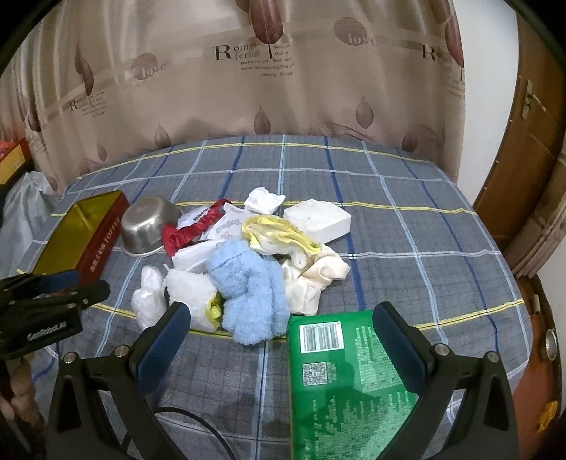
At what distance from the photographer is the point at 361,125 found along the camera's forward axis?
1.620 ft

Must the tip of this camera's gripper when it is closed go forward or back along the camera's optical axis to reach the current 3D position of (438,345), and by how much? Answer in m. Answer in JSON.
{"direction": "back", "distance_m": 0.067}

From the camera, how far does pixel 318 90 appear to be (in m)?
0.430

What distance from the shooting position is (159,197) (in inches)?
12.39

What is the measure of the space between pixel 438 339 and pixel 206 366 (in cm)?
26.2

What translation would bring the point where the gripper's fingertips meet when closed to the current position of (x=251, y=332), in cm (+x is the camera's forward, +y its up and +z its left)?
(4.8, -4.3, 2.7)

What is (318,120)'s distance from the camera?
0.491 m

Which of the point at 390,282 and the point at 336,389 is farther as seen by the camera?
the point at 390,282

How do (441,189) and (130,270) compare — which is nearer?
(130,270)

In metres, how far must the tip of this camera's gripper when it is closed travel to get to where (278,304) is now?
0.073

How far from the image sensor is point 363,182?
40.0 centimetres

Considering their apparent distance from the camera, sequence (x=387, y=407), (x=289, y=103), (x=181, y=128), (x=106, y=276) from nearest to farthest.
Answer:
(x=387, y=407), (x=106, y=276), (x=289, y=103), (x=181, y=128)

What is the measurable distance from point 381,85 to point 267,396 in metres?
0.634

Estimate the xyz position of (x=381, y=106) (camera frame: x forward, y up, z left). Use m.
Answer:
(0.442, 0.347, -0.257)

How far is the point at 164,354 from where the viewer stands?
0.072 m

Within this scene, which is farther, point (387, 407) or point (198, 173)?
point (198, 173)

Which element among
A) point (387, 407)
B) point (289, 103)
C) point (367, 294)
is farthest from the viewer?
point (289, 103)

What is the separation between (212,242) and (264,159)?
0.971 feet

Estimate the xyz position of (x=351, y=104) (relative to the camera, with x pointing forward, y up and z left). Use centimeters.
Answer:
(45.2, 34.3, -17.6)

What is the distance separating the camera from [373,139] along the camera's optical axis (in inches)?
20.39

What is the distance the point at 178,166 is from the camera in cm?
46.6

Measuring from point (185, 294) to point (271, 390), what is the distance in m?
0.123

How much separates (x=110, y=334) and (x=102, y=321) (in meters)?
0.029

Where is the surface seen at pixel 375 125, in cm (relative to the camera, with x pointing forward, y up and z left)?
(48.8, 30.9, -25.1)

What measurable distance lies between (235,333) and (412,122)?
0.639 metres

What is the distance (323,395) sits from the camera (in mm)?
117

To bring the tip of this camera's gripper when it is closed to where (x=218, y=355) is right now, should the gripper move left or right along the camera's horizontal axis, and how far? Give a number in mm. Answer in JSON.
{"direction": "left", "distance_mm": 66}
